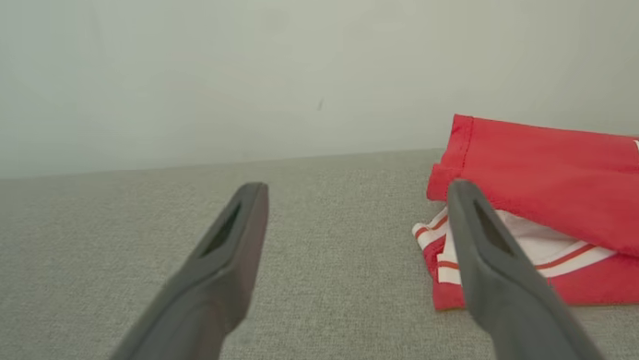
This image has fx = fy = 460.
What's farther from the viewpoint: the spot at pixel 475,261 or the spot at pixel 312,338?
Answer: spot at pixel 312,338
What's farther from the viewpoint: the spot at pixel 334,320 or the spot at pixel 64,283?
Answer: spot at pixel 64,283
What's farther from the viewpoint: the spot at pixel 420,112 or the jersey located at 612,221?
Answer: spot at pixel 420,112
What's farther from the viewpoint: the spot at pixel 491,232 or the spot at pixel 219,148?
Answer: spot at pixel 219,148
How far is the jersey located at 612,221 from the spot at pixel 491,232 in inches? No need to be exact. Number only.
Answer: 8
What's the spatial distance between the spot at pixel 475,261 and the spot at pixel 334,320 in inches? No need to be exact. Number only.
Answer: 7
